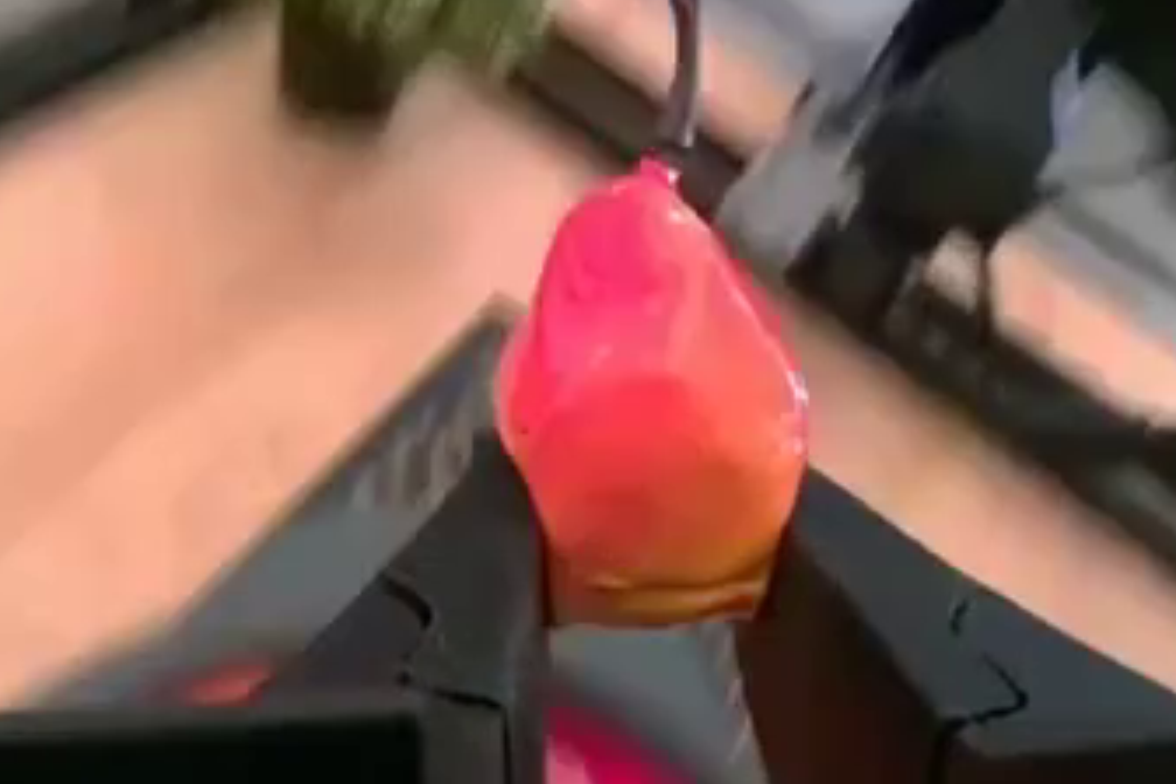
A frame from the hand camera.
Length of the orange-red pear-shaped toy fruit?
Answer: about 37 millimetres
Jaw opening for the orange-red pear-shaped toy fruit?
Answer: about 24 millimetres
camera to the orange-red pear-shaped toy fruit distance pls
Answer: about 88 millimetres
